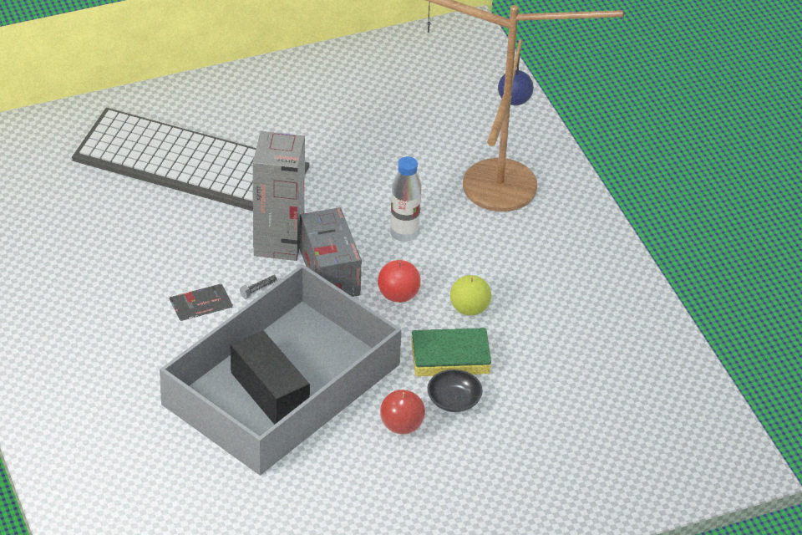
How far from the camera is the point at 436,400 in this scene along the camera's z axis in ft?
12.156

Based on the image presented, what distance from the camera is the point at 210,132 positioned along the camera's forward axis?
412.4 centimetres

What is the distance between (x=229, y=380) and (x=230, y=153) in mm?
489

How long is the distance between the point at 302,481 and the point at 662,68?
2074 mm

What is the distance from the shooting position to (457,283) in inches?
150.37

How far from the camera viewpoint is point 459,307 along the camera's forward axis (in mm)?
3816

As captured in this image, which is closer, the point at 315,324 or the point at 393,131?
the point at 315,324

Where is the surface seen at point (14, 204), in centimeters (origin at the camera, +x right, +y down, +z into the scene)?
(-60.9, -9.9, 398.6)

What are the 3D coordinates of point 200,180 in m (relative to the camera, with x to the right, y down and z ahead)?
(-0.319, -0.137, 4.015)

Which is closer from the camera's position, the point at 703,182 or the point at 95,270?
the point at 95,270

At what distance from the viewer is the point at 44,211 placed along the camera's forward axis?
3977 mm

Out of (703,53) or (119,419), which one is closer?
(119,419)

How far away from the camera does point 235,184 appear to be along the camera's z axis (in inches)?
157.94

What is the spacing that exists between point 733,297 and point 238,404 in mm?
1515

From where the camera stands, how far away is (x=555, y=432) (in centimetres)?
367.8

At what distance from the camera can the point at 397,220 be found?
12.891 feet

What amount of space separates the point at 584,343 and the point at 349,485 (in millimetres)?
455
